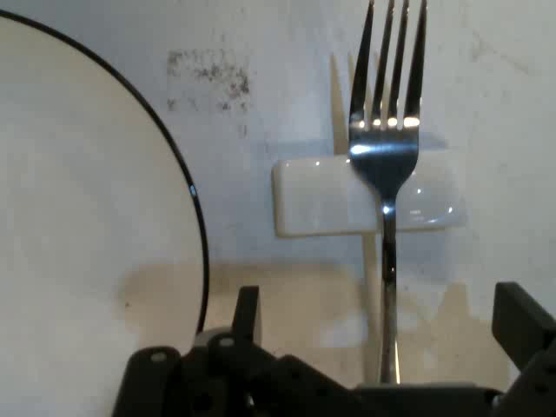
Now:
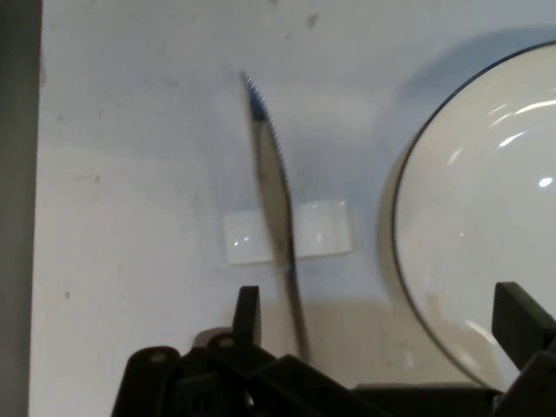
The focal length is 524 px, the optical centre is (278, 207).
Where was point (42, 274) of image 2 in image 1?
out of view
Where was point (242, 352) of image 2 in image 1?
on the gripper
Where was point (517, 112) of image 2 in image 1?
out of view
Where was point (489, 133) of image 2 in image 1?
out of view
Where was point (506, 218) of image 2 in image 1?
out of view
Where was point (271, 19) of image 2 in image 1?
out of view
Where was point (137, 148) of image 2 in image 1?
out of view
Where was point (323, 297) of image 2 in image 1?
out of view
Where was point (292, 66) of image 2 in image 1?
out of view
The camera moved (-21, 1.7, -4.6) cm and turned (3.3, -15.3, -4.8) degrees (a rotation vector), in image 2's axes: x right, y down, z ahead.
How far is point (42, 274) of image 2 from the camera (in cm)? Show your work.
Match in image 1: out of view, so can't triangulate
Depth ~ 34.5 cm
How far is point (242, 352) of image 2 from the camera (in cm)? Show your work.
Match in image 1: it moves with the camera, so can't triangulate
Depth ~ 12.2 cm
